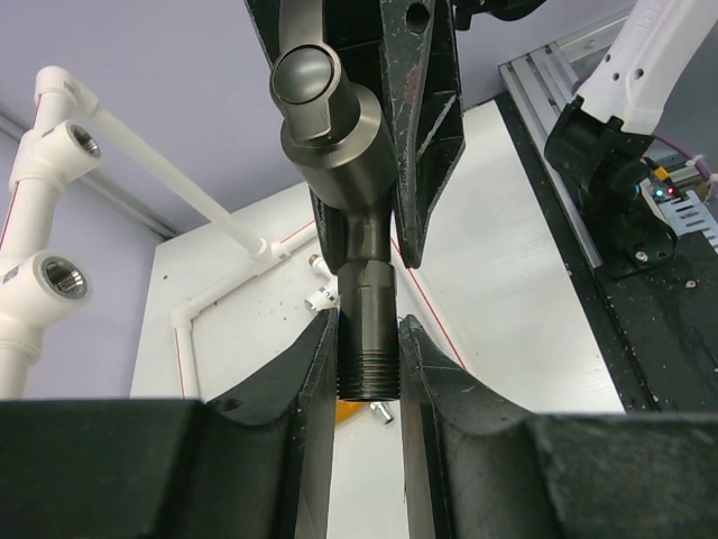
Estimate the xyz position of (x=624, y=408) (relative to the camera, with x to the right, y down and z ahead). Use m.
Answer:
(0.254, 0.135, 0.425)

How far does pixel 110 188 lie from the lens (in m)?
0.826

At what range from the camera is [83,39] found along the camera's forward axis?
611mm

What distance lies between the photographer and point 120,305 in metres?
0.789

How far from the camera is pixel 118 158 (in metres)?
0.786

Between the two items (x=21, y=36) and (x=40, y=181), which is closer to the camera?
(x=40, y=181)

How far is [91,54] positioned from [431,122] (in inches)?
26.52

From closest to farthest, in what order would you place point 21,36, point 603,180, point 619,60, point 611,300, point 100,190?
point 619,60
point 603,180
point 611,300
point 21,36
point 100,190

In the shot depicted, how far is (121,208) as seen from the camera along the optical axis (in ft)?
2.794

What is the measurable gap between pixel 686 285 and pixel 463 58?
0.466m

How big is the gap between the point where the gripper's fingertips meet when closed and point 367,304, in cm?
1.5

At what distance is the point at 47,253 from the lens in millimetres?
249

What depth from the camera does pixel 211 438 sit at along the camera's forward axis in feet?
0.133

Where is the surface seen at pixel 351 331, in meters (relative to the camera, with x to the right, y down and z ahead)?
(-0.004, 0.019, 0.135)

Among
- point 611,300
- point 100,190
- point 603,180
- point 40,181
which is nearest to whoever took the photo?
point 40,181

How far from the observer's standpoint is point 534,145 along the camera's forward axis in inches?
24.33

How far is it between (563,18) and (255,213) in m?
0.596

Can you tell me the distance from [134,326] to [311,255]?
1.233ft

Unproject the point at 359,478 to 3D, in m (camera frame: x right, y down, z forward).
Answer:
(-0.006, 0.240, 0.501)

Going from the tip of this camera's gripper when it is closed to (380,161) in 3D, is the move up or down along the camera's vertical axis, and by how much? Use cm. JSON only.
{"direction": "up", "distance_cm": 5.0}

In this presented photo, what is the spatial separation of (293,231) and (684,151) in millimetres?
555

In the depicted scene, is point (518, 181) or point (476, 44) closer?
point (518, 181)

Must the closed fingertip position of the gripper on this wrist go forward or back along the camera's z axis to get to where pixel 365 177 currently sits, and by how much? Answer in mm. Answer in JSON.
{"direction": "back", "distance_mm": 23}

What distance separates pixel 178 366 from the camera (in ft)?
2.292

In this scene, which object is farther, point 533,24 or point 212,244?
point 212,244

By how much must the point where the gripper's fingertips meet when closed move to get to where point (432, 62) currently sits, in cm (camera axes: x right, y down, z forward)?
(2.5, -10.0, 2.0)

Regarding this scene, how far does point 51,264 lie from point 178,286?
584 mm
